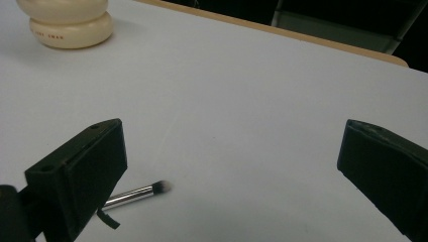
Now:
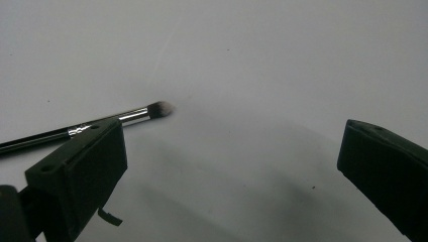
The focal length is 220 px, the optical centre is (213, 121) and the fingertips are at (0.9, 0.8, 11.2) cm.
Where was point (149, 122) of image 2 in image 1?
[153, 197]
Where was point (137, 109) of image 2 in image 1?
[144, 187]
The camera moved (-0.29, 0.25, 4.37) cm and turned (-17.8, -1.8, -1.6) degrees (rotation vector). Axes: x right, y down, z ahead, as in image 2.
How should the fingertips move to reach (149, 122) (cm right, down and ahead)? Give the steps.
In image 1: (153, 197)
Lens distortion: small
Corrected for the turn = (153, 197) rotated by (17.8, 1.8, 1.6) degrees = (162, 124)
Shift in x = 162 - 149 = 13 px
Pixels from centre = 162 - 213 = -51 px
Depth = (focal length * move right - pixels from centre * move ahead) / shift = (220 * (-0.29) - (-51) * 4.37) / 13 = (-63.8 - (-222.87)) / 13 = 159.07 / 13 = 12.2 cm
Right of the camera = (x - centre x) * depth / focal length = (149 - 213) * 12.2 / 220 = -3.5 cm
Down from the camera = (y - centre y) * depth / focal length = (122 - 121) * 12.2 / 220 = 0.1 cm
Offset = (right, down, depth) - fingertips = (-3.5, 0.1, 12.2) - (0.9, 0.8, 11.2) = (-4.4, -0.7, 1.0) cm
Between the fingers? maybe
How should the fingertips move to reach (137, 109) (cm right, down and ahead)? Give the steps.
In image 1: (144, 187)
Lens distortion: small
Corrected for the turn = (144, 187) rotated by (17.8, 1.8, 1.6) degrees = (153, 115)
Shift in x = 153 - 137 = 16 px
Pixels from centre = 153 - 213 = -60 px
Depth = (focal length * move right - pixels from centre * move ahead) / shift = (220 * (-0.29) - (-60) * 4.37) / 16 = (-63.8 - (-262.2)) / 16 = 198.4 / 16 = 12.4 cm
Right of the camera = (x - centre x) * depth / focal length = (137 - 213) * 12.4 / 220 = -4.3 cm
Down from the camera = (y - centre y) * depth / focal length = (109 - 121) * 12.4 / 220 = -0.7 cm
Offset = (right, down, depth) - fingertips = (-4.3, -0.7, 12.4) - (0.9, 0.8, 11.2) = (-5.2, -1.5, 1.2) cm
Between the fingers? no
